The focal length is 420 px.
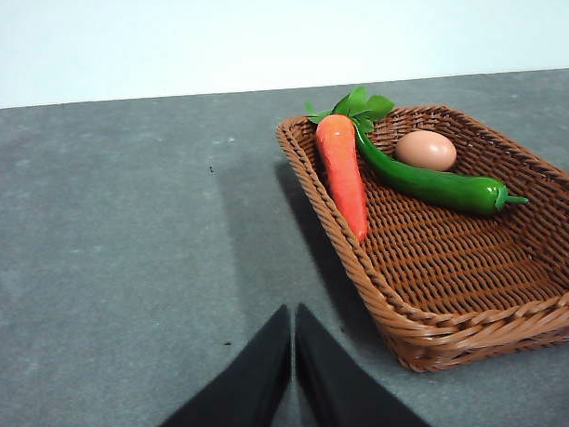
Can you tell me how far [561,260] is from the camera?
0.30 meters

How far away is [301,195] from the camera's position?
1.419ft

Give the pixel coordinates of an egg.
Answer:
(426,149)

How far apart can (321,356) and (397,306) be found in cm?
12.8

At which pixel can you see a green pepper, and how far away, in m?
(435,184), 0.369 m

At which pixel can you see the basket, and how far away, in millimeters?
(472, 270), 312 millimeters

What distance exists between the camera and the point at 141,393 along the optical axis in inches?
9.66

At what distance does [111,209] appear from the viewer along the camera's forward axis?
41.8 centimetres

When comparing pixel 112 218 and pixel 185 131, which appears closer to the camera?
pixel 112 218

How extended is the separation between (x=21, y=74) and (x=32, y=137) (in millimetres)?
158

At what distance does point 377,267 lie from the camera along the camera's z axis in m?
0.32

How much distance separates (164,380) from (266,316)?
0.08 meters

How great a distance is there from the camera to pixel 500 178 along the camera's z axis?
1.219 feet

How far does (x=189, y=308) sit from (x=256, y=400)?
238 mm

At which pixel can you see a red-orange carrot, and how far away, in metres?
(343, 172), 0.365 metres

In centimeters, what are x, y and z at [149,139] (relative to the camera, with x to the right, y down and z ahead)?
(-18.1, -10.0, 57.1)

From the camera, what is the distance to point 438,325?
0.20 metres

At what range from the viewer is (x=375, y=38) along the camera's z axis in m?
0.75

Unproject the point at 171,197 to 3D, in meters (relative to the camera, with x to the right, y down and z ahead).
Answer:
(-0.116, -0.016, 0.436)

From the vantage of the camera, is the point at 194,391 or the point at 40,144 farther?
the point at 40,144

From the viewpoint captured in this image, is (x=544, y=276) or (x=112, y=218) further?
(x=112, y=218)
